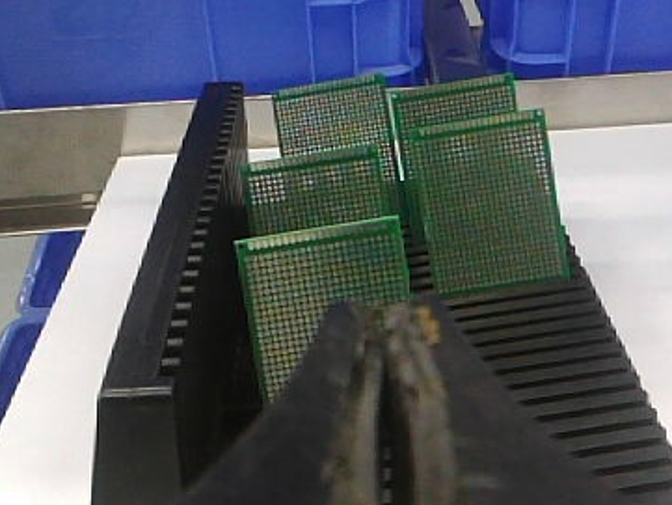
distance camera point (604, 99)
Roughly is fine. Point (604, 99) has a depth from the camera of 61 centimeters.
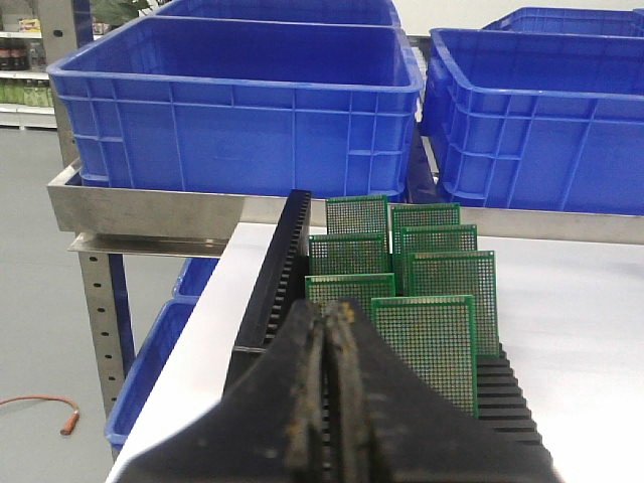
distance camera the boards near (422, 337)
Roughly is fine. The boards near (422, 337) has a depth from the camera of 30 centimeters.
